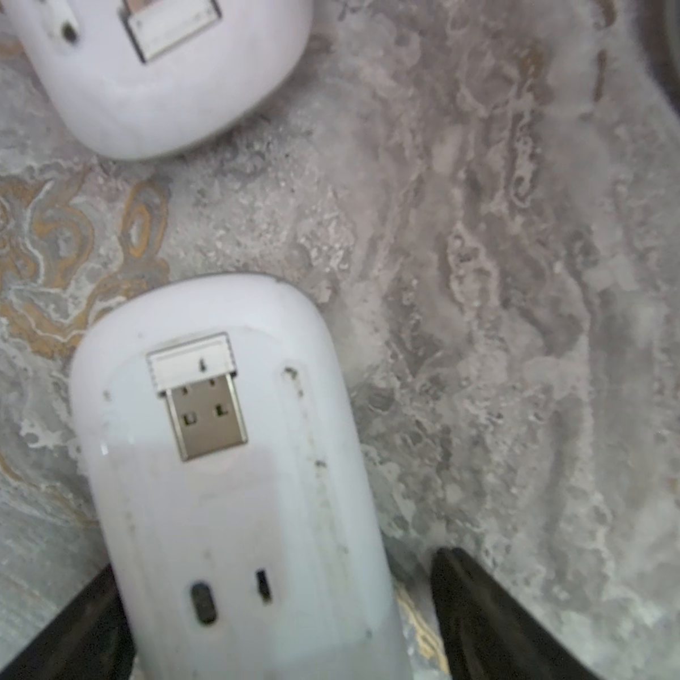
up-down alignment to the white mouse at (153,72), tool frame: Up by 0.098 meters
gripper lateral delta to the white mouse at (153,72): Left by 0.023 meters
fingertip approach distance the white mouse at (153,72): 0.014 meters
